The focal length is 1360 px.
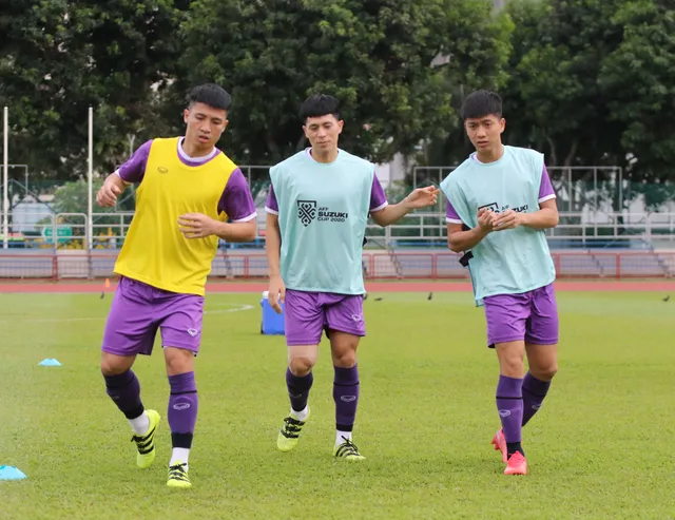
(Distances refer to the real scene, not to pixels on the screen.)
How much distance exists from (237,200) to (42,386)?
5.22m

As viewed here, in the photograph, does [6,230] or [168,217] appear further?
[6,230]

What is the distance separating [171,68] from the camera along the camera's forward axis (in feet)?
148

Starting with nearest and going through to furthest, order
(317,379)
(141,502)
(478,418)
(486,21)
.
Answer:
(141,502) < (478,418) < (317,379) < (486,21)

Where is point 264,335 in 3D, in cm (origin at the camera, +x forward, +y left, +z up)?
(1812, 97, -101)

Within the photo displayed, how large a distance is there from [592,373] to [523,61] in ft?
114

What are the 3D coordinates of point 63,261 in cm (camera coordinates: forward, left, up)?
(3469, 696, -3)

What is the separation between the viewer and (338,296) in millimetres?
8297

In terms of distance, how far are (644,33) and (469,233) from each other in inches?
1527

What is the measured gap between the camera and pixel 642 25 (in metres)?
44.8

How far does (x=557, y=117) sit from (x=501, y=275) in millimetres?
39531

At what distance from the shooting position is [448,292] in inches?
1193

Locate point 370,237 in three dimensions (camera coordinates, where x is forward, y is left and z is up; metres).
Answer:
(39.12, -0.95, 0.64)

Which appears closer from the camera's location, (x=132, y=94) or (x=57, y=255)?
(x=57, y=255)

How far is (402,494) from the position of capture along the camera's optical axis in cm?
693

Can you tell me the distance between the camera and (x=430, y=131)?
43344mm

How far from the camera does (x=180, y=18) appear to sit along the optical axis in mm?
43656

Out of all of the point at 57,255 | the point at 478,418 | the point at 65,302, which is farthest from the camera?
the point at 57,255

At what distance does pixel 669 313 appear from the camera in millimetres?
22922

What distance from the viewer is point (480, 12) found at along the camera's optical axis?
1708 inches

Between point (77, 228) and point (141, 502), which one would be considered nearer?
point (141, 502)

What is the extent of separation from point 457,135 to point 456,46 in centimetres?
588

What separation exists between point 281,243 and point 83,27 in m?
35.5
